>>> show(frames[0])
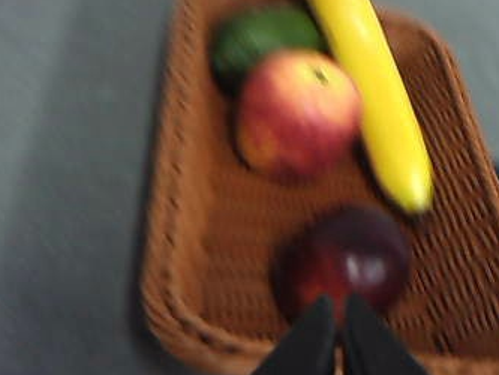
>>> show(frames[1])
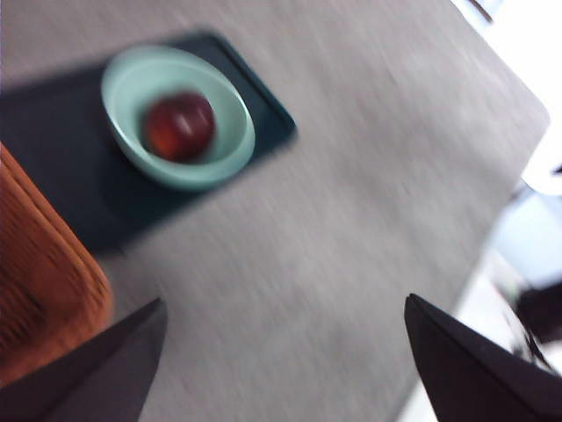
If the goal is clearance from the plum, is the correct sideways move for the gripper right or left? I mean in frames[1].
right
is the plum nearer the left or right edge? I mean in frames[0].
right
